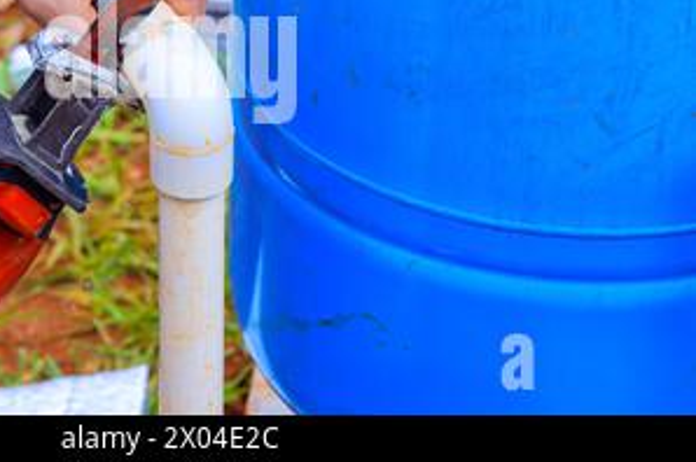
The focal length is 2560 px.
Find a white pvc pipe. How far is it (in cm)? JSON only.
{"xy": [185, 201], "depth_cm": 117.3}
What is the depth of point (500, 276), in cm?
128.4
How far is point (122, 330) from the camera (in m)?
1.698
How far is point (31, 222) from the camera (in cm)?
121.0
